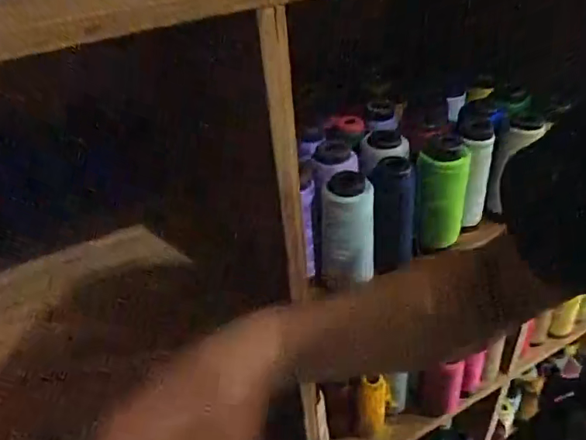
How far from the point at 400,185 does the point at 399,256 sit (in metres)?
0.08

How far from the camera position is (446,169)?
0.42 m

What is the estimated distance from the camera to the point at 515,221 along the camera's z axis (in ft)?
1.66

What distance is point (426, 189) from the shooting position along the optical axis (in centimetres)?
42.7

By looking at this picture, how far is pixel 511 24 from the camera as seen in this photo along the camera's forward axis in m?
0.46

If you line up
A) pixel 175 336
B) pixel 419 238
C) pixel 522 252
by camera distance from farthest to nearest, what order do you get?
pixel 522 252, pixel 419 238, pixel 175 336

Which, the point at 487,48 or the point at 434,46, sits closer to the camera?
the point at 434,46

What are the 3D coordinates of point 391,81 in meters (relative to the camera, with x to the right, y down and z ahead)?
(0.092, -0.130, 0.455)

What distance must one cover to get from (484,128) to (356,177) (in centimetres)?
16.2

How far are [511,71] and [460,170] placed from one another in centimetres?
18.4

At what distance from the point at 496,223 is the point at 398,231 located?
122 millimetres

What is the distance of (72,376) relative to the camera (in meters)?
0.40

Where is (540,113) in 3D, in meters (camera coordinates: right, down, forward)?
(0.248, -0.107, 0.486)

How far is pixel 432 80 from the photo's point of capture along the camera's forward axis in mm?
483

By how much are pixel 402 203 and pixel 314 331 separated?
149 mm

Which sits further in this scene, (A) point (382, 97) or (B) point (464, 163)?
(A) point (382, 97)

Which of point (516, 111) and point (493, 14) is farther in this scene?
point (516, 111)

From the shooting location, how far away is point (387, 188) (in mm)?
416

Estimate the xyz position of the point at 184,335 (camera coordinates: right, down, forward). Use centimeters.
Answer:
(-9.3, 9.9, 41.6)

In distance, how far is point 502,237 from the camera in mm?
501

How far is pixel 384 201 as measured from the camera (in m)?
0.42

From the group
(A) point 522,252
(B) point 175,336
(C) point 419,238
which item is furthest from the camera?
(A) point 522,252

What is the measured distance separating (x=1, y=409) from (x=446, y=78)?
0.49 m
